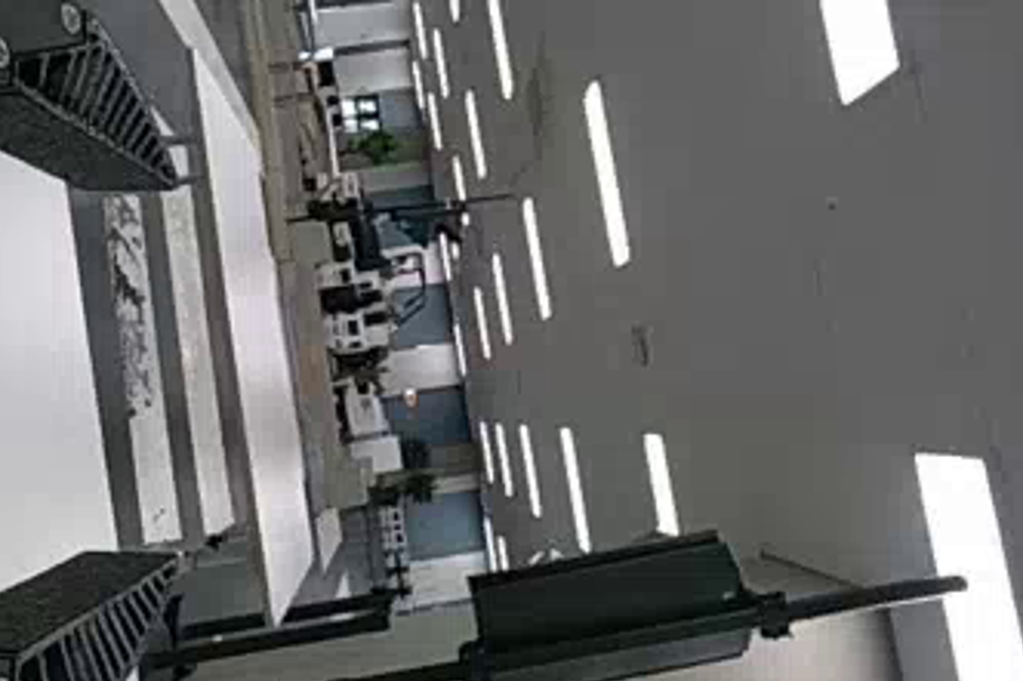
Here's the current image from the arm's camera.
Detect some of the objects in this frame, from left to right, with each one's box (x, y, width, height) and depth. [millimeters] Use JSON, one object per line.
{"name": "fluorescent ceiling light", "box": [521, 197, 31, 123], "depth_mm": 6930}
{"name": "fluorescent ceiling light", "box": [561, 428, 31, 127], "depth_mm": 6763}
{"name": "fluorescent ceiling light", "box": [585, 80, 47, 188], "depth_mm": 4548}
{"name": "fluorescent ceiling light", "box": [644, 434, 37, 102], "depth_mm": 4390}
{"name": "fluorescent ceiling light", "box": [820, 0, 80, 105], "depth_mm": 2135}

